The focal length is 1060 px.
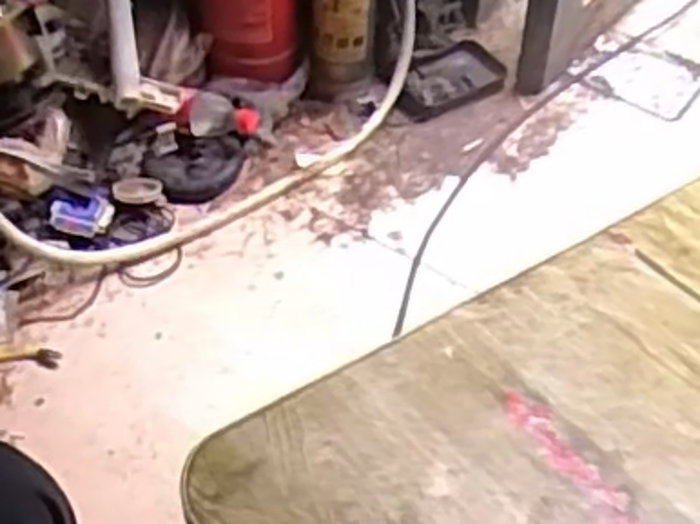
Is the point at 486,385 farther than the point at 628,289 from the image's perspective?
No

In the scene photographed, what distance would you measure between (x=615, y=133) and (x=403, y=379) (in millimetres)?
1053

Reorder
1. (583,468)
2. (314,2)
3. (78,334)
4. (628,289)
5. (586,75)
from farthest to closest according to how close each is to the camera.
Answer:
(586,75)
(314,2)
(78,334)
(628,289)
(583,468)

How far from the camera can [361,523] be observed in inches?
21.72

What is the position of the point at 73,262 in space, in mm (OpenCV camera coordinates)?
(-338, 0, 1292)

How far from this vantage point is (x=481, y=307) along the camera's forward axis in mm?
670

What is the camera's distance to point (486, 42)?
1.68m

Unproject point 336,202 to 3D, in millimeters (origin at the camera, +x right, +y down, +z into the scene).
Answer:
(-18, -80, 1415)

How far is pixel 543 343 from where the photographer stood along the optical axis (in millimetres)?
647

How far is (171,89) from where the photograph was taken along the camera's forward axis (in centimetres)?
133.1

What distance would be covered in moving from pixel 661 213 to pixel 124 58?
0.80m

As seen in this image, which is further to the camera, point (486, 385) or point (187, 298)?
point (187, 298)

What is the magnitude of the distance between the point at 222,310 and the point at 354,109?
406 millimetres

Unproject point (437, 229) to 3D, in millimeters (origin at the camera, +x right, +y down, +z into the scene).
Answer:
(115, -43, 1387)

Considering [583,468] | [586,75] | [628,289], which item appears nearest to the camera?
[583,468]

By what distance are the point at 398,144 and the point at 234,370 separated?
45.6 centimetres

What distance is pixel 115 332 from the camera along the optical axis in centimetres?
125.5

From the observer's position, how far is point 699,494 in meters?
0.57

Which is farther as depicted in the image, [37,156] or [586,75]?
[586,75]

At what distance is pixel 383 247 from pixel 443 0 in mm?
515

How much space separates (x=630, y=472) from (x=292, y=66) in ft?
3.44

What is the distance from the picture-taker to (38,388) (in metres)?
1.19

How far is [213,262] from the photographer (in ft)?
4.42
